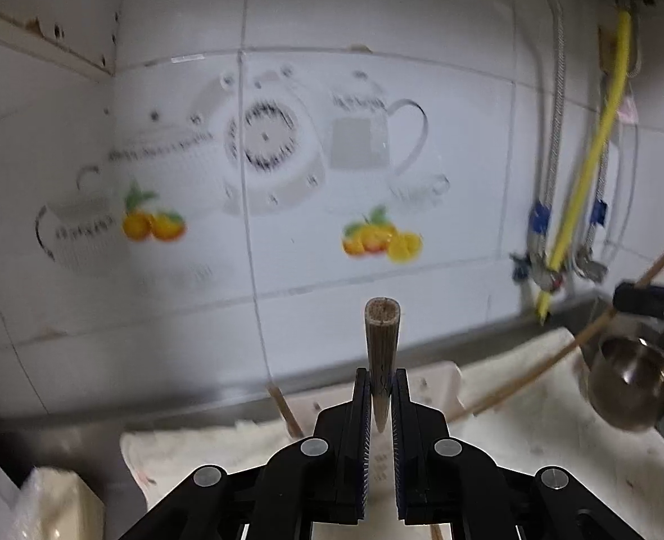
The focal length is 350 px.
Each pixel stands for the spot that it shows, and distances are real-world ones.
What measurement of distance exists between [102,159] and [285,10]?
0.714ft

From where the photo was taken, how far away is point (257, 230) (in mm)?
338

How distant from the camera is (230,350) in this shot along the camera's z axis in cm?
37.6

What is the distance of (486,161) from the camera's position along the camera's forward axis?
1.275 ft

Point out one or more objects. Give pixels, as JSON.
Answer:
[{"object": "wooden chopstick", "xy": [382, 338]}, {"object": "steel pot", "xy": [632, 383]}]

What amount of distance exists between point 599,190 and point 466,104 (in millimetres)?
284

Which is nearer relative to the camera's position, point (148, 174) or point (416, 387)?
point (148, 174)

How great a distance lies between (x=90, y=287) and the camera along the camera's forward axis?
29.8cm

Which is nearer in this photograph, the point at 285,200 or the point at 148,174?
the point at 148,174

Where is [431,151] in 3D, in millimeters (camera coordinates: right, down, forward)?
(108, -135, 363)

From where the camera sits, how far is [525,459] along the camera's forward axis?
1.194ft

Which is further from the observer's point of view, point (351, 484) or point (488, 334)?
point (488, 334)

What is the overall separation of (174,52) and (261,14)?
0.087 metres

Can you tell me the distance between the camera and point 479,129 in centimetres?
36.9

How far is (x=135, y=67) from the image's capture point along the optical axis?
241 millimetres

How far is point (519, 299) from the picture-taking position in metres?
0.502

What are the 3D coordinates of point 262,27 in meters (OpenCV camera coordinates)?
(-0.073, -0.227, 0.264)

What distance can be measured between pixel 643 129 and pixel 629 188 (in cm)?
12.2
